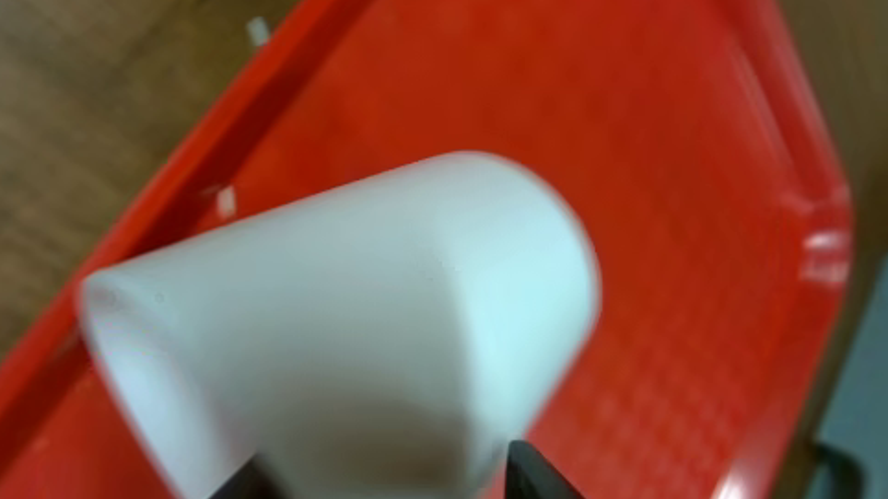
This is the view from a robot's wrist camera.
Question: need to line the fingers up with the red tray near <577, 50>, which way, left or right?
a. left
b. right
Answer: b. right

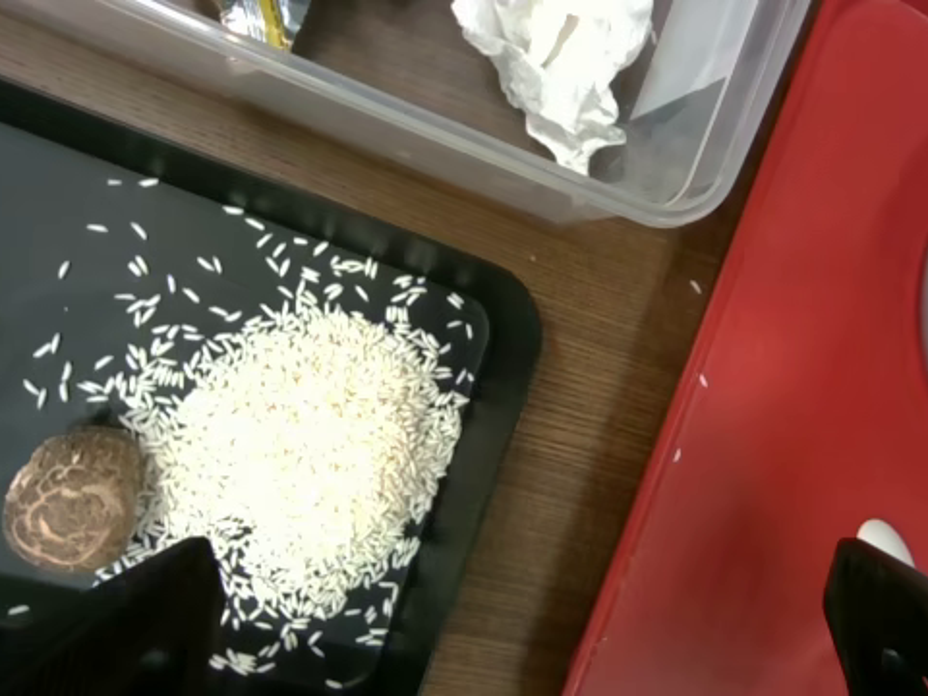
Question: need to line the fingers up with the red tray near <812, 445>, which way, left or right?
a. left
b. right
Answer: b. right

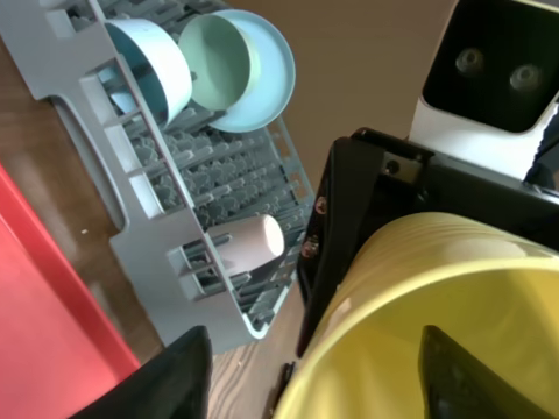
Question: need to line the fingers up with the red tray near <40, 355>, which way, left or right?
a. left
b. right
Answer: a. left

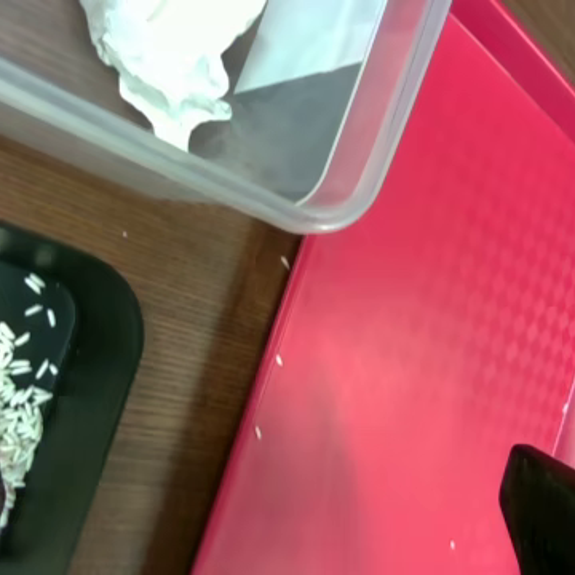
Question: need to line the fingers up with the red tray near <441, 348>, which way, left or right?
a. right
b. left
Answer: a. right

